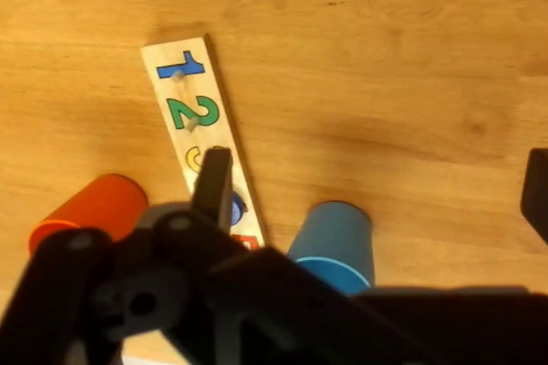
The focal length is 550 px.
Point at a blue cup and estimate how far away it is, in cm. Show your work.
Pixel: (337, 240)
Edges: (305, 221), (373, 265)
Size in pixels = √((373 − 305)² + (265 − 221)²) = 81 px
True size ≈ 6.4 cm
Distance from the camera = focal length × true size / size in pixels = 550 × 6.4 / 81 = 43.5 cm
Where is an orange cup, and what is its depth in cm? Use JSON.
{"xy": [100, 206], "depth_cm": 44.8}
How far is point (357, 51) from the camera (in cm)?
39.6
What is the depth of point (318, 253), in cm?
38.6
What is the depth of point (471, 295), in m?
0.096
